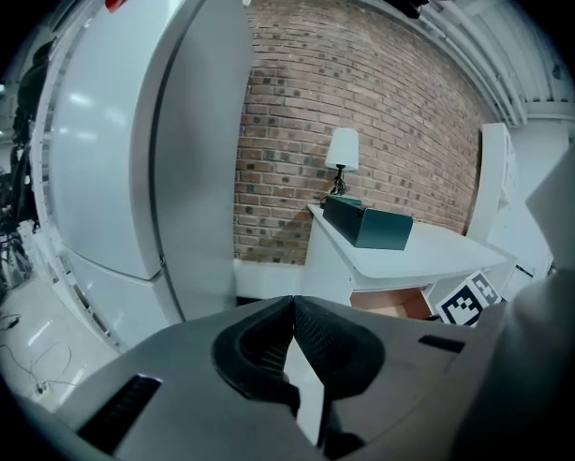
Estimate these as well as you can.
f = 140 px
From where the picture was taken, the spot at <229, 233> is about 72.2 cm away.
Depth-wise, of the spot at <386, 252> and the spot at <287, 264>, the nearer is the spot at <386, 252>.
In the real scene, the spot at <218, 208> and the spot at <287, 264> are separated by 59.0 cm, point to point.
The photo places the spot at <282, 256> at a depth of 92.3 cm.
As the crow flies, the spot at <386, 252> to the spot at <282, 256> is 71.1 cm.
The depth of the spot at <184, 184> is 29.2 cm.
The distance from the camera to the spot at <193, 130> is 26.9 cm.
